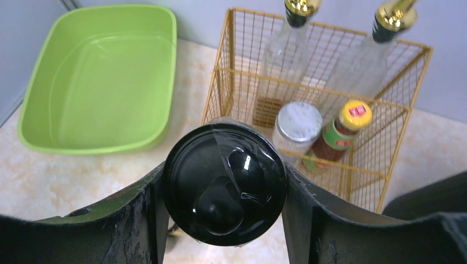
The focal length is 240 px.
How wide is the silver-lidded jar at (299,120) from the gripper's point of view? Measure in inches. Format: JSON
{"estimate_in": 2.2}
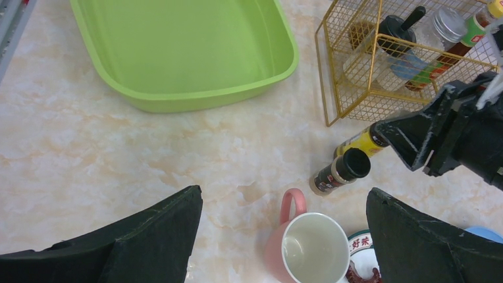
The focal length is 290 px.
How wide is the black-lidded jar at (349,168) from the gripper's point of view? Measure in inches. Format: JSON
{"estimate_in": 1.4}
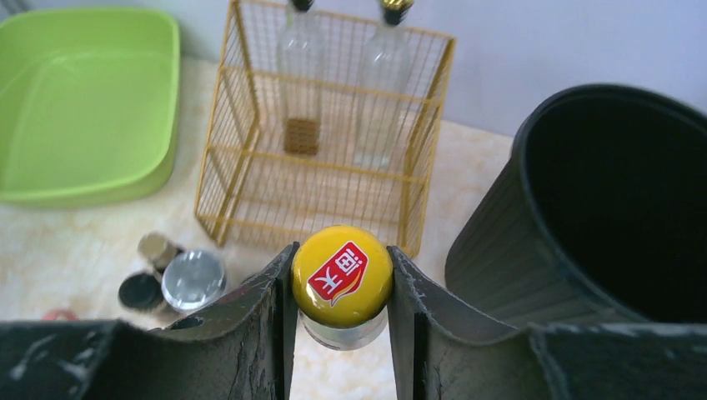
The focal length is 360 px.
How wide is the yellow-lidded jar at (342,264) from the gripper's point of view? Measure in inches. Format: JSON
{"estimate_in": 1.2}
